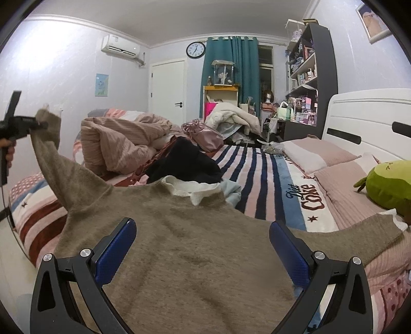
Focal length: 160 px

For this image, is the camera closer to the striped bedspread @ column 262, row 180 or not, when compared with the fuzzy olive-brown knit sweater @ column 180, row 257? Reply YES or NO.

NO

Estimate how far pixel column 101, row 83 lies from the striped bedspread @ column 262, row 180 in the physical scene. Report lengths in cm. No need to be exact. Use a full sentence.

Measured in 3D, the distance from the striped bedspread @ column 262, row 180 to pixel column 101, row 83 is 279 centimetres.

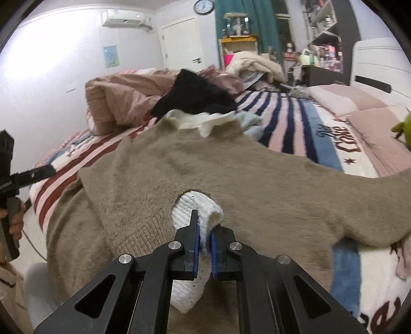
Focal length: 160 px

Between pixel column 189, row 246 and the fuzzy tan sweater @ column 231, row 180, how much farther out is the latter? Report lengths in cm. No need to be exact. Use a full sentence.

Along the depth axis, the fuzzy tan sweater @ column 231, row 180 lies beyond pixel column 189, row 246 by 16 centimetres.

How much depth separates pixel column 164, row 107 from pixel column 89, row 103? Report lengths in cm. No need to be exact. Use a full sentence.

Relative to the camera, pixel column 89, row 103 is deeper than pixel column 164, row 107 by 11 centimetres.

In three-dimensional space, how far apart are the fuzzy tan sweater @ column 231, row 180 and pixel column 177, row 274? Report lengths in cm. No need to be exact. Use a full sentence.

The real-world distance between the fuzzy tan sweater @ column 231, row 180 and pixel column 177, row 274 is approximately 19 centimetres.

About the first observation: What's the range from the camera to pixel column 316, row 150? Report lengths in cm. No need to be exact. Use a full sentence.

The distance from the camera to pixel column 316, row 150 comes out to 83 centimetres.

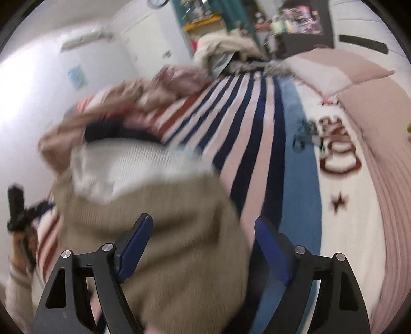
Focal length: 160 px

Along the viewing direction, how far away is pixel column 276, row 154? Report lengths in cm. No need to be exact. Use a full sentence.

The distance between the lens and pixel column 276, row 154 is 30 centimetres.

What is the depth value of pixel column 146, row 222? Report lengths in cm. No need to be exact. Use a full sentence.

The range from the camera to pixel column 146, row 222 is 10 centimetres.

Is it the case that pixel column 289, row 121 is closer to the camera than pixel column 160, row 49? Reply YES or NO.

YES

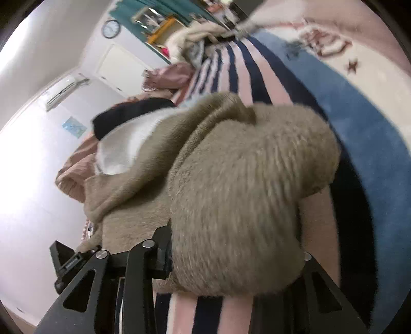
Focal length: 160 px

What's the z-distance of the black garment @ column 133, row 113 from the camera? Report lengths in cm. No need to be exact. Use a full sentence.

The camera sees the black garment @ column 133, row 113 at a depth of 28 centimetres.

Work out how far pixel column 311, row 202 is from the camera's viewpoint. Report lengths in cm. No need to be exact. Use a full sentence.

The scene depth at pixel column 311, row 202 is 10 centimetres.

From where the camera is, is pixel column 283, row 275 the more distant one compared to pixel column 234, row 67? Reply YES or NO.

NO

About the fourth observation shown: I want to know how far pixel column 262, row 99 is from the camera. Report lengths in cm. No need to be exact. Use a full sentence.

The picture puts pixel column 262, row 99 at a depth of 23 centimetres.

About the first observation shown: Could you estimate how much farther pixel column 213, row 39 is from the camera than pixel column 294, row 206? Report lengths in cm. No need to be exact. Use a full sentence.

The difference in camera distance, pixel column 213, row 39 minus pixel column 294, row 206, is 184 centimetres.

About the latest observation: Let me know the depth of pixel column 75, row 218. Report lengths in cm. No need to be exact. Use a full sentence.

The picture puts pixel column 75, row 218 at a depth of 158 centimetres.

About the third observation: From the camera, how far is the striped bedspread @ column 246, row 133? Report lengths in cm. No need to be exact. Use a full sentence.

The distance from the camera to the striped bedspread @ column 246, row 133 comes out to 40 centimetres.

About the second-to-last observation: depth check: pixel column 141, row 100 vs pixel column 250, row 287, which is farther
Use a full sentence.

Between pixel column 141, row 100 and pixel column 250, row 287, the more distant from the lens is pixel column 141, row 100.

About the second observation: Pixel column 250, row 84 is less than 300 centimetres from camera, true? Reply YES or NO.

YES

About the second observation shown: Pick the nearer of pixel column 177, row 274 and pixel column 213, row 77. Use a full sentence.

Depth-wise, of pixel column 177, row 274 and pixel column 213, row 77, the nearer is pixel column 177, row 274.

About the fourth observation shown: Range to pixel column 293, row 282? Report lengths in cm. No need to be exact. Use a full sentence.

The range from the camera to pixel column 293, row 282 is 5 centimetres.

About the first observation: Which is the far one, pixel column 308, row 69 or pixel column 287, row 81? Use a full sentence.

Seen from the camera, of pixel column 308, row 69 and pixel column 287, row 81 the further one is pixel column 287, row 81.

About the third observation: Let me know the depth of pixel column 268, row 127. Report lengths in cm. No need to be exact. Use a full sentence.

Pixel column 268, row 127 is at a depth of 38 centimetres.

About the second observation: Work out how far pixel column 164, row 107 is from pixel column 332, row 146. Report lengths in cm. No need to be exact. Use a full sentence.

The real-world distance between pixel column 164, row 107 and pixel column 332, row 146 is approximately 48 centimetres.

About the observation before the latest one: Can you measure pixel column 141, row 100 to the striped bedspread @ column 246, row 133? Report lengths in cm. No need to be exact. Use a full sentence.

The striped bedspread @ column 246, row 133 lies at a distance from pixel column 141, row 100 of about 70 centimetres.

